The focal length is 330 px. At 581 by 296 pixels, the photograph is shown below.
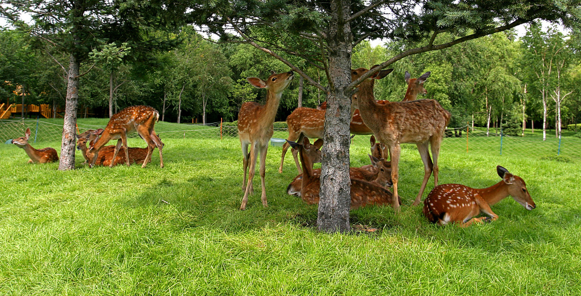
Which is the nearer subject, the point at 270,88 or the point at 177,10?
the point at 177,10

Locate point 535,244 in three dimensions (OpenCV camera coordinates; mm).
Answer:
(2524, 994, 3443)

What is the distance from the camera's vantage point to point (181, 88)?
35469 millimetres

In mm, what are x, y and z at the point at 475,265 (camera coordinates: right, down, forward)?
(1640, 1039, 2967)

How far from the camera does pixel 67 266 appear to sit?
2.84 metres

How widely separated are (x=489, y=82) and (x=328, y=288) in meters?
29.2

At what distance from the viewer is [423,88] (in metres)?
7.13

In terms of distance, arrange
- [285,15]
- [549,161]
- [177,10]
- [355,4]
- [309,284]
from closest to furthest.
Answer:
[309,284] → [285,15] → [177,10] → [355,4] → [549,161]

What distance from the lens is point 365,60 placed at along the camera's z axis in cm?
4900

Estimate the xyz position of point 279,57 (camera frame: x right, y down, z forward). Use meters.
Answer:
(-0.14, -1.07, 3.96)

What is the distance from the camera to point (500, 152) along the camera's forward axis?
42.4 feet

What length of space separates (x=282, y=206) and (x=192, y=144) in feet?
28.0

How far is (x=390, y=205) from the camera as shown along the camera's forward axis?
15.6 feet

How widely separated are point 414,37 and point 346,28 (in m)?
1.18

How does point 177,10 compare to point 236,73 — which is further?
point 236,73

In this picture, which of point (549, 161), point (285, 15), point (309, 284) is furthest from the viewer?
point (549, 161)

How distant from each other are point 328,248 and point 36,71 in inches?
1192

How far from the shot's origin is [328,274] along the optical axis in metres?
2.72

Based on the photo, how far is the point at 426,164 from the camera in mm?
5578

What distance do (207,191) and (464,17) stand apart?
4240 millimetres

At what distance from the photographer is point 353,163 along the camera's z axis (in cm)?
861

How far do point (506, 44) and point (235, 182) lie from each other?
35.1 metres

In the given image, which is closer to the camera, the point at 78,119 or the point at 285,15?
the point at 285,15
